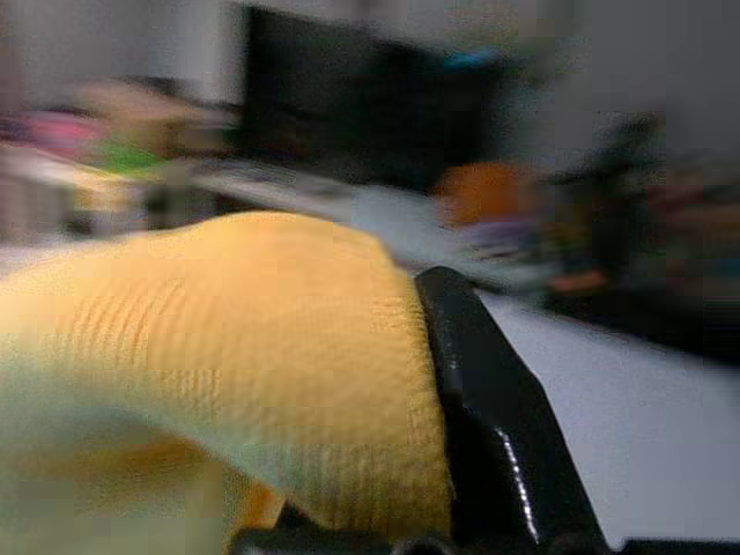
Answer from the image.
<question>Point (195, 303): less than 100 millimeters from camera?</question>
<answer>Yes.</answer>
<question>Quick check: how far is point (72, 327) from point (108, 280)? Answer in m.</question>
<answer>I'd say 0.008 meters.</answer>
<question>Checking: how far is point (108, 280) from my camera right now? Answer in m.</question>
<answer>It's 0.069 meters away.</answer>
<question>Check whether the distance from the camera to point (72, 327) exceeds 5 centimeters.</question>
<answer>Yes.</answer>
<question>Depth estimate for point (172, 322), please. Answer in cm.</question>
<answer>The depth is 6.2 centimeters.</answer>
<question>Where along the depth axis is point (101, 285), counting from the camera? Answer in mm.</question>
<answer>Point (101, 285) sits about 69 millimeters away.</answer>
